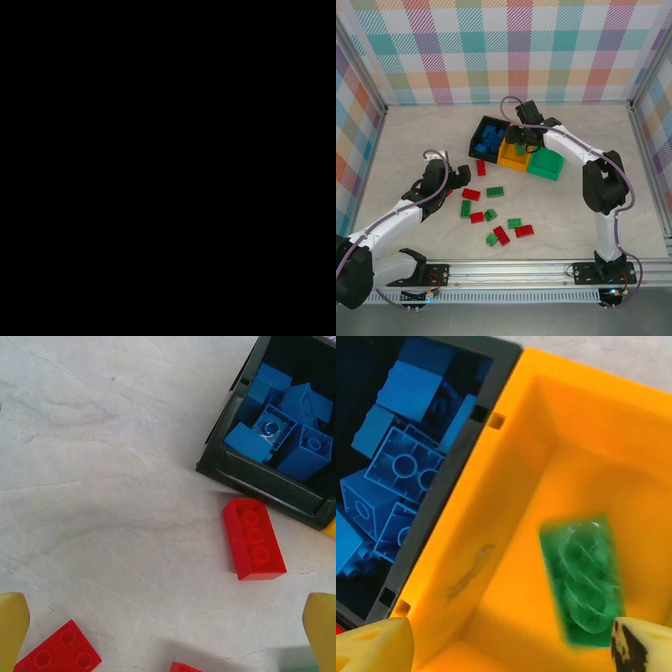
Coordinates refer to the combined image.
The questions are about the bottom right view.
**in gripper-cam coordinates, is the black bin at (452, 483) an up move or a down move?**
up

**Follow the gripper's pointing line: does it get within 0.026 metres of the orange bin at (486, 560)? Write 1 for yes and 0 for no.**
0

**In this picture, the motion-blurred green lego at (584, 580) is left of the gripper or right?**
right

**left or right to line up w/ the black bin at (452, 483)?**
left

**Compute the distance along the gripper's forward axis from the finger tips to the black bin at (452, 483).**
0.065 metres

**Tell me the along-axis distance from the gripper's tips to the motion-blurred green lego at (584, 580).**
0.060 metres

